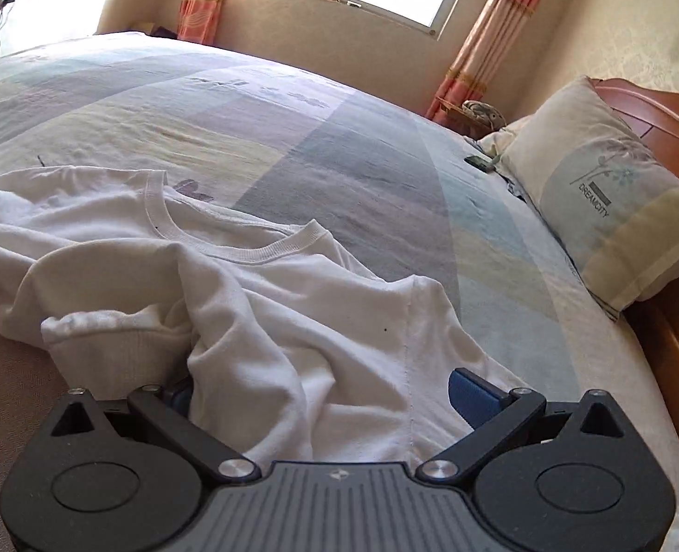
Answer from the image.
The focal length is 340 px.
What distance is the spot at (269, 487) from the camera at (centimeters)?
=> 4.8 centimeters
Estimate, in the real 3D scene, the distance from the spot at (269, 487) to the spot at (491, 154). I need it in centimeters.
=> 135.6 centimeters
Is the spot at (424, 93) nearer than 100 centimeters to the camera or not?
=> No
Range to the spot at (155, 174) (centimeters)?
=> 28.3 centimeters
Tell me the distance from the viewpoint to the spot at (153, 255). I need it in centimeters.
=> 12.0 centimeters
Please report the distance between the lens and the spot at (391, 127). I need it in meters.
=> 0.829 meters
